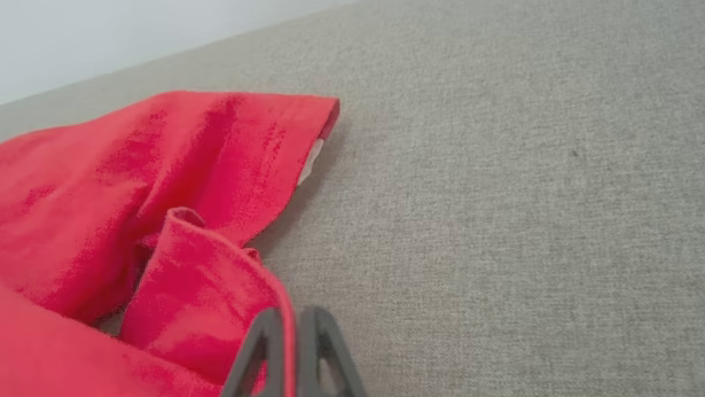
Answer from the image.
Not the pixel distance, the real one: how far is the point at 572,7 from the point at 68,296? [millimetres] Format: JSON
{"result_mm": 239}
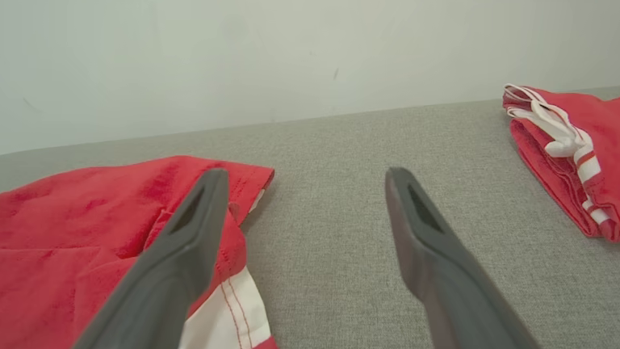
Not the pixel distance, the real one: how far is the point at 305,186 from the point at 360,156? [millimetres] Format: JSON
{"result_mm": 58}
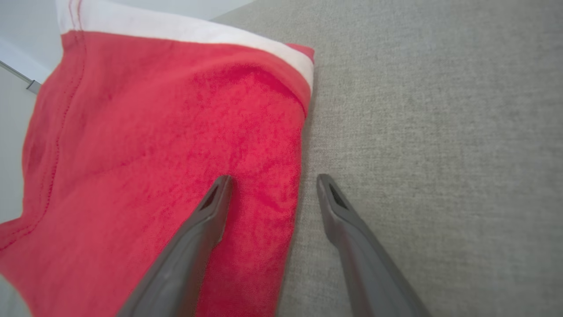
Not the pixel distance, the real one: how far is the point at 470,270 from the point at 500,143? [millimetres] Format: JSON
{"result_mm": 43}
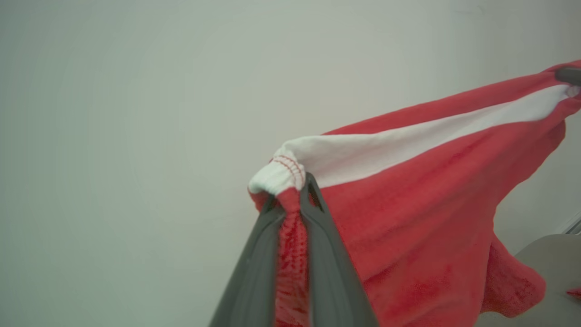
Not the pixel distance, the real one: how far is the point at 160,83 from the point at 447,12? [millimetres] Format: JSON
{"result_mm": 542}
